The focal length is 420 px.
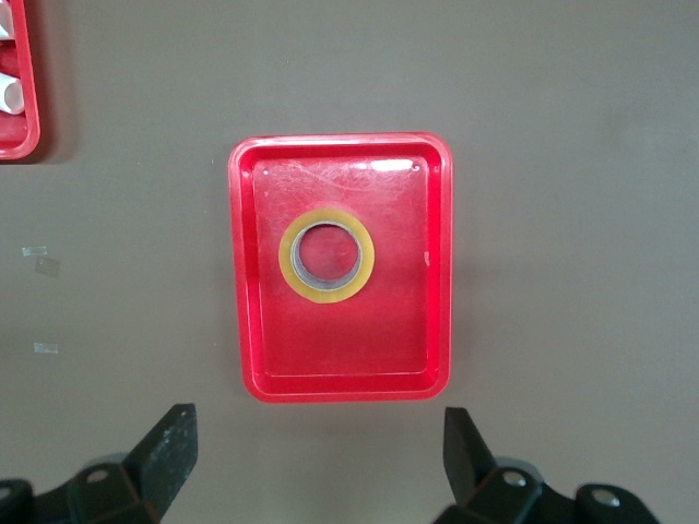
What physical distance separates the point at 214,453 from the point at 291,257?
313mm

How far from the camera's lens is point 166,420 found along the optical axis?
0.136m

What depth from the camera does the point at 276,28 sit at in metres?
0.501

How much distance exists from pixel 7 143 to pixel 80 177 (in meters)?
0.086

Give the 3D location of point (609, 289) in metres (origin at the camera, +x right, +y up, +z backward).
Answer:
(0.337, -0.034, -0.548)

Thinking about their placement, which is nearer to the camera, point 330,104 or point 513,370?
point 330,104

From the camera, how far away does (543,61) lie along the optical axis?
1.655ft

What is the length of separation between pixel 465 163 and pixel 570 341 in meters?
0.275

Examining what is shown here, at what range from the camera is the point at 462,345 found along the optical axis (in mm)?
561

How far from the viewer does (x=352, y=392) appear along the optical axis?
544 mm

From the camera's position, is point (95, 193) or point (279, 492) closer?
point (95, 193)

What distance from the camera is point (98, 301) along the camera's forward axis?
1.820ft

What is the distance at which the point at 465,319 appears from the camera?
21.87 inches

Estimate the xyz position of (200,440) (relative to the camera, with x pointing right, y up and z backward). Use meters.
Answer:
(-0.212, -0.246, -0.585)

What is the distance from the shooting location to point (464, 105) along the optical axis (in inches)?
20.20

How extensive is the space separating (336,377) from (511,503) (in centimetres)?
48.3
